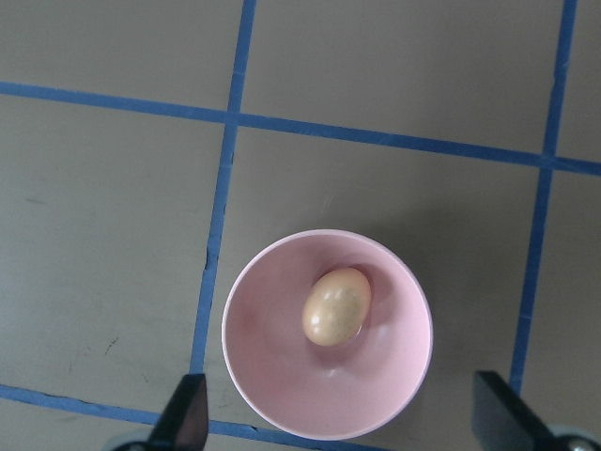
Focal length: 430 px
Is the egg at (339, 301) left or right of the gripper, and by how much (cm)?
About 1.2 cm right, I think.
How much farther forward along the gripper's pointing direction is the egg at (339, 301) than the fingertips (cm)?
13.6 cm.
